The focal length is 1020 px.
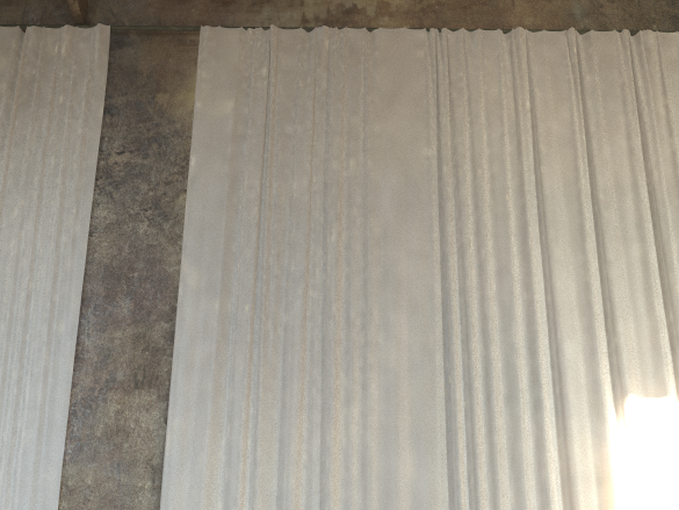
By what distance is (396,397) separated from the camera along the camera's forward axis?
366 inches

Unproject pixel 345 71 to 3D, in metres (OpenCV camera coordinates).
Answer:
(0.05, -1.94, 11.07)

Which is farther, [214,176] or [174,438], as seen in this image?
[214,176]

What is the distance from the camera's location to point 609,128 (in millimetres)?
10838

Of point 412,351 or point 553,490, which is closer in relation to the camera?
point 553,490

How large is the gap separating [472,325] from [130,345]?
10.7ft

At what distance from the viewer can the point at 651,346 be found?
9665 mm

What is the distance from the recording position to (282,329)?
31.7ft

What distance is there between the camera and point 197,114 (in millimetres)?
10745

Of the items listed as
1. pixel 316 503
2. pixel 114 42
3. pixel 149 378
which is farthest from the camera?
pixel 114 42

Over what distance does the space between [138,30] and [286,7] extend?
167 cm

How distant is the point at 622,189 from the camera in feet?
34.4

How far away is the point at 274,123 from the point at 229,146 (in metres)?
0.55

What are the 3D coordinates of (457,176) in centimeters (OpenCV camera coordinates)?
(119, -79, 1047)

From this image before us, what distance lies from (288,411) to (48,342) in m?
2.37

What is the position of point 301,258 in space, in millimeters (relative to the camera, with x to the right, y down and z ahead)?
(-375, 39, 9931)

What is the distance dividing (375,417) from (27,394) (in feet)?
10.5

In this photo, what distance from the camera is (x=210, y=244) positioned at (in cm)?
1003

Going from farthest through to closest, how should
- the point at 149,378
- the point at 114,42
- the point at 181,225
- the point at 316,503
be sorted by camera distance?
the point at 114,42 > the point at 181,225 > the point at 149,378 > the point at 316,503

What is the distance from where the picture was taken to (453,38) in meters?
11.3

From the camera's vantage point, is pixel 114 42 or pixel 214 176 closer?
pixel 214 176

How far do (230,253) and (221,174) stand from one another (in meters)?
0.90

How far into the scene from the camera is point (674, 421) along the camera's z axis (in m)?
9.32
